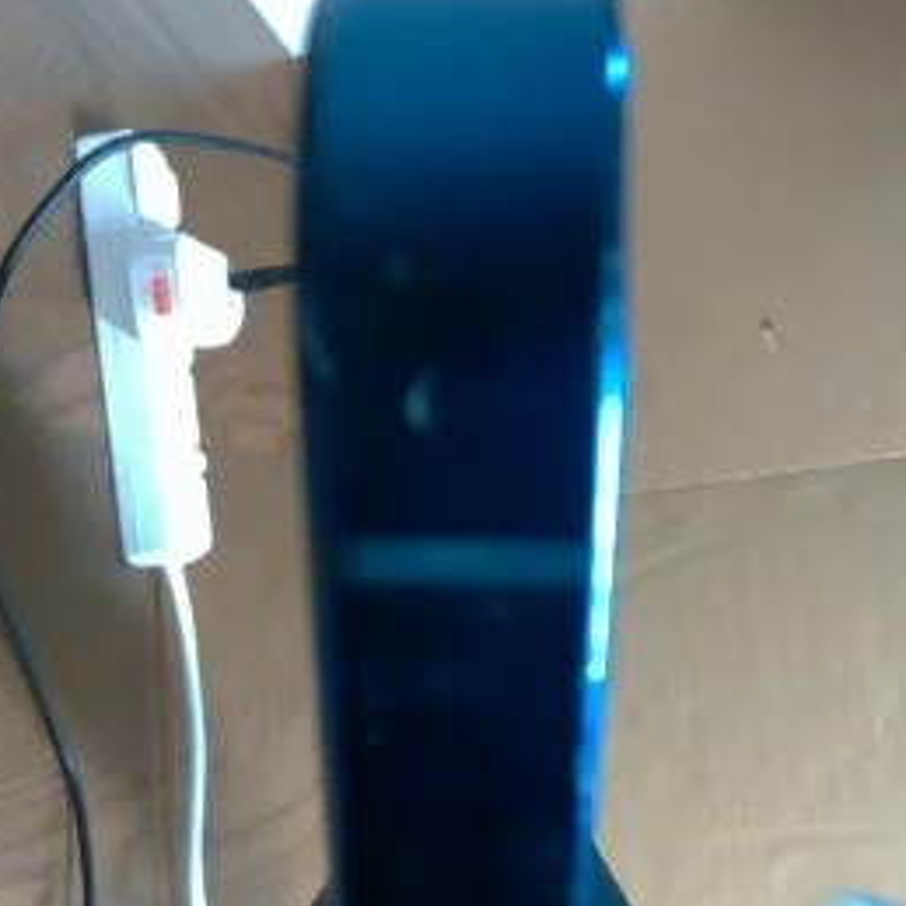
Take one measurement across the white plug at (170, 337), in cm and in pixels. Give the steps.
True size: about 19.9 cm
Edge pixels: (145, 144), (199, 553)
Apparent size = sqrt((199 - 145)^2 + (553 - 144)^2) = 413 px
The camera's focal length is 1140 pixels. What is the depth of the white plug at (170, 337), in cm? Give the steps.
Depth = focal length * true size / apparent size = 1140 * 19.9 / 413 = 54.9 cm
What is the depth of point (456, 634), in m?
0.050
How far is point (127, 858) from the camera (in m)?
0.501
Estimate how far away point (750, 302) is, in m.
0.903
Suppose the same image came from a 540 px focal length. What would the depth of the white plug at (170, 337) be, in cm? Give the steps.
Depth = focal length * true size / apparent size = 540 * 19.9 / 413 = 26.0 cm
